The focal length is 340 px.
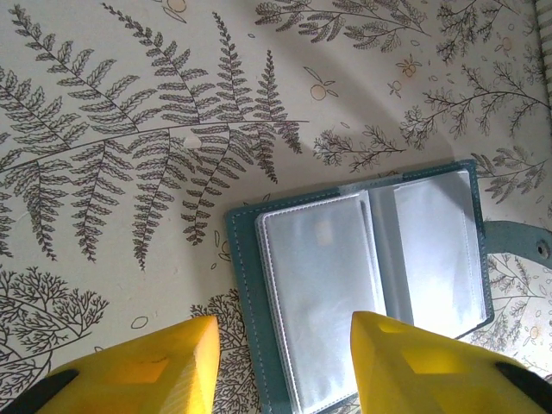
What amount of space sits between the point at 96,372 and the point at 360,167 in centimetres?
14.6

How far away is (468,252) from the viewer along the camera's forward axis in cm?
19.6

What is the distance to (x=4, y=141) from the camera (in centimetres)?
11.4

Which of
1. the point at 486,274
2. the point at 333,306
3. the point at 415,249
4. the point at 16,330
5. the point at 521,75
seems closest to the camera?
the point at 16,330

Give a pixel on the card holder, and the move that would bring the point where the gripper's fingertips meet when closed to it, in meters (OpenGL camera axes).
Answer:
(362, 259), offset (0.039, 0.009, -0.070)

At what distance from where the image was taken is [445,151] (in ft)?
0.66

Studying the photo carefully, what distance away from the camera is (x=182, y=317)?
0.451 feet

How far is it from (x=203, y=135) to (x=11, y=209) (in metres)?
0.07

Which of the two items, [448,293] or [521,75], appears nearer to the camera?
[448,293]

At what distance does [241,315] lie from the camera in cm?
14.8

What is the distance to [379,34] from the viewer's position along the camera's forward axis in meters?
0.18

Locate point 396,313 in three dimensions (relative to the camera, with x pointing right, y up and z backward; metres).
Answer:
(0.060, -0.055, -0.172)

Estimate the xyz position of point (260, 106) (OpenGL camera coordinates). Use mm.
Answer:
(-8, 46, -153)

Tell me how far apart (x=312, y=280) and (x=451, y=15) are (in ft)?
0.61

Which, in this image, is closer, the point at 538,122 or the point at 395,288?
the point at 395,288

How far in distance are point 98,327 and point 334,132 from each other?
13.4cm

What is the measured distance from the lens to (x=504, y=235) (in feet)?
0.65

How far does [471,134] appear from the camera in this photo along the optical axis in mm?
211
